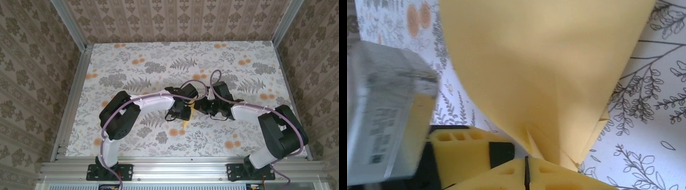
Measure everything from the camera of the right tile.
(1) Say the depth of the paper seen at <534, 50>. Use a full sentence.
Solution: From the lens, the paper seen at <534, 50> is about 0.134 m away.
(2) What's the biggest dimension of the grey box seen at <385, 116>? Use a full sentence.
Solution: Based on the photo, the length of the grey box seen at <385, 116> is estimated at 0.052 m.
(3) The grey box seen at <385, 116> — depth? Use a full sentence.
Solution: The picture puts the grey box seen at <385, 116> at a depth of 0.078 m.
